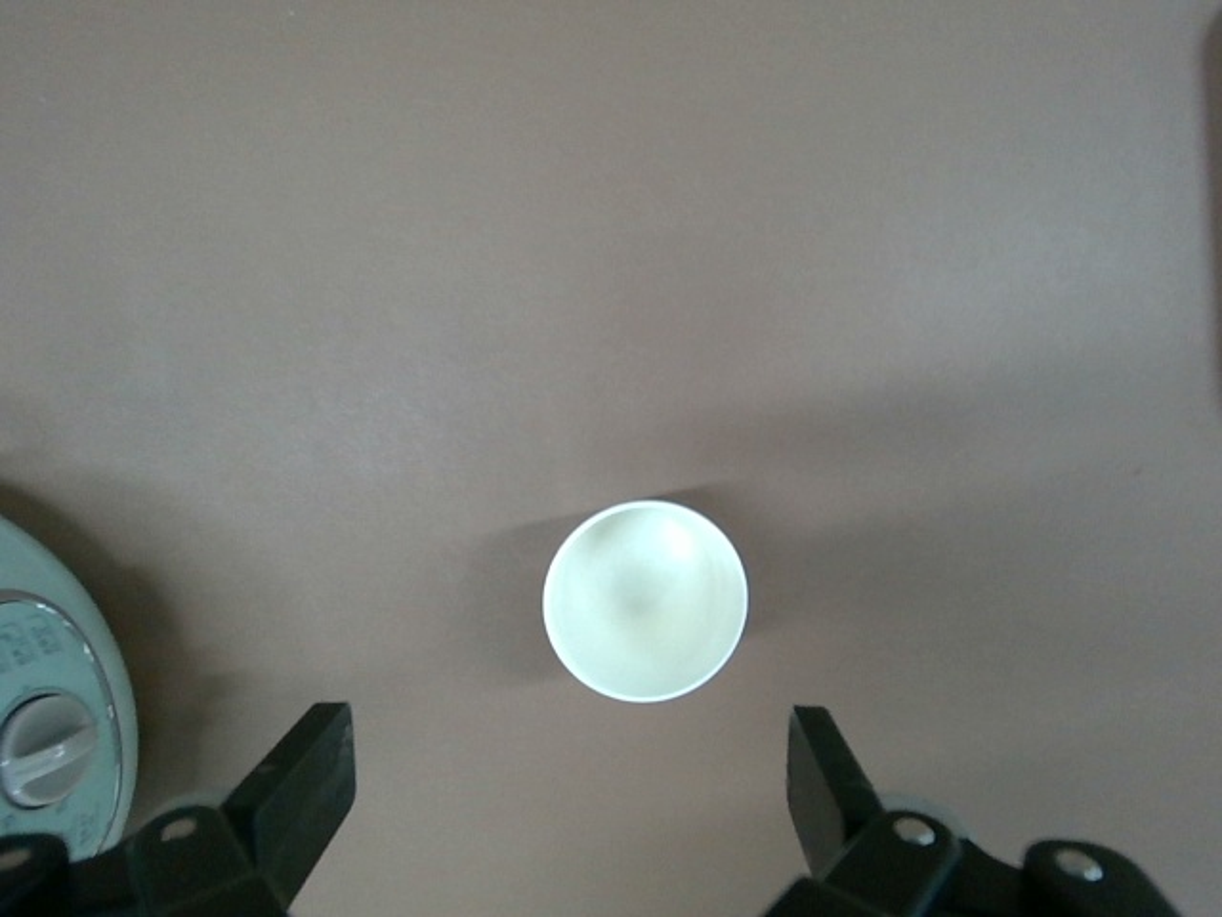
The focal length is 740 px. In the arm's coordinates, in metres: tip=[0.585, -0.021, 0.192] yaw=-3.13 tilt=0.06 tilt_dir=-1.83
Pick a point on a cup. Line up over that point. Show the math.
Cup: at (646, 581)
Where the gripper would land: (589, 585)
Error right in the picture ≈ 0.027 m
Error up in the picture ≈ 0.001 m
Picture right, in the arm's axes = (cos(yaw), sin(yaw)) = (cos(-3.13), sin(-3.13)) = (-1.000, -0.012)
Picture up, in the arm's axes = (-sin(yaw), cos(yaw)) = (0.012, -1.000)
Move = error right × picture right + error up × picture up = 0.027 × (-1.000, -0.012) + 0.001 × (0.012, -1.000) = (-0.027, -0.001) m
New position = tip + move = (0.585, -0.021) + (-0.027, -0.001) = (0.558, -0.022) m
Distance to move = √((-0.027)² + (-0.001)²) = 0.027 m
Already lined up (within 0.02 m)? 0.027 ≥ 0.02, so no
